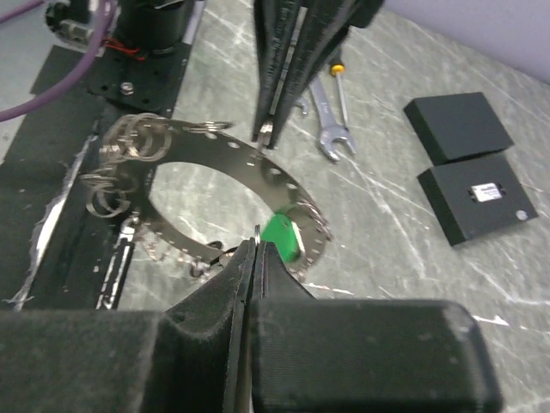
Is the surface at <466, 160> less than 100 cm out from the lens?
yes
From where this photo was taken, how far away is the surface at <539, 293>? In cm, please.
~48.4 cm
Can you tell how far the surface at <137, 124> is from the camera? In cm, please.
~18.4 cm
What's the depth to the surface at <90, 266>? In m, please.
~0.303 m
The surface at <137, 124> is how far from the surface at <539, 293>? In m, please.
~0.533 m
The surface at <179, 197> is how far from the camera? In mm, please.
~357 mm
